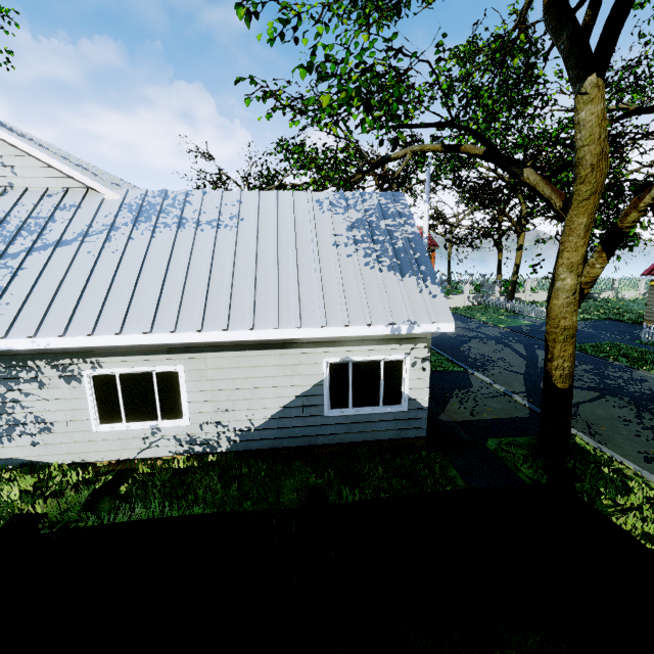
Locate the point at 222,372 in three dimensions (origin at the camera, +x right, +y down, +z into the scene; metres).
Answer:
(-2.28, 0.99, 7.12)

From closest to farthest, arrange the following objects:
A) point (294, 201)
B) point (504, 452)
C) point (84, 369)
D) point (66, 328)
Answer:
1. point (66, 328)
2. point (84, 369)
3. point (504, 452)
4. point (294, 201)

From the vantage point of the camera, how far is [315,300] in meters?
7.09

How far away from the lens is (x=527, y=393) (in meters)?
11.7

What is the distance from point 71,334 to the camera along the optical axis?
6191 mm

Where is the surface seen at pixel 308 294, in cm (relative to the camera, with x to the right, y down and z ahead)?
(-42, -71, 718)

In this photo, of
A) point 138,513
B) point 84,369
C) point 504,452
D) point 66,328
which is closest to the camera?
point 138,513

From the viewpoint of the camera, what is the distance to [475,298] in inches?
1296

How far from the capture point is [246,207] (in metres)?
8.81

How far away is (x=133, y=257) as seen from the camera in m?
7.47

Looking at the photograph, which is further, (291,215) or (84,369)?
(291,215)

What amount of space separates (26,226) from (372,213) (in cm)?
857

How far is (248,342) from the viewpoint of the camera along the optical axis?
7.06m

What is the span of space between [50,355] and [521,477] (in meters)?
10.2

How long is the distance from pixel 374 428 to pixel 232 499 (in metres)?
3.44

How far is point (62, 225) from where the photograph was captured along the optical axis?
25.7ft

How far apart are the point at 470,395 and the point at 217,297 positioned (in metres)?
9.07

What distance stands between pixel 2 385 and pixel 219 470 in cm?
470

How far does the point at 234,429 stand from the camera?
7.41m

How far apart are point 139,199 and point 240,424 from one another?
6422 mm

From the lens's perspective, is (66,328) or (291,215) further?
(291,215)

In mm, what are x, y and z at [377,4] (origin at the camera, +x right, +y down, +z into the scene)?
(935, -5958, 6043)
